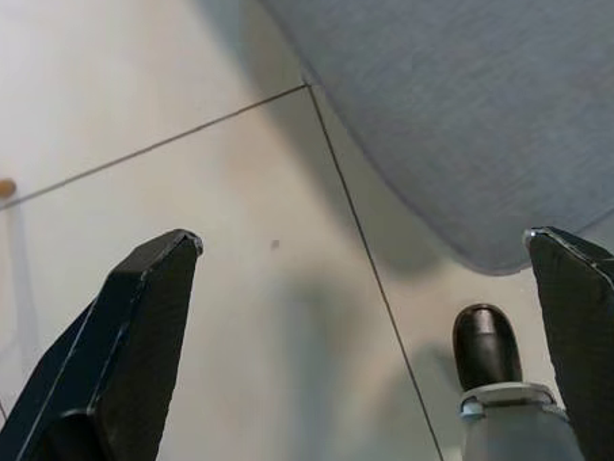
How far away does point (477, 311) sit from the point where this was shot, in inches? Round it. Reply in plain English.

The distance between the lens and point (477, 311) is 25 inches.

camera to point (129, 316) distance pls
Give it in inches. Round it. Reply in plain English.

Relative to the camera, point (129, 316) sits at a depth of 3 inches.

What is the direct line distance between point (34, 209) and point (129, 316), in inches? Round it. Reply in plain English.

The distance of point (34, 209) from point (129, 316) is about 30 inches.

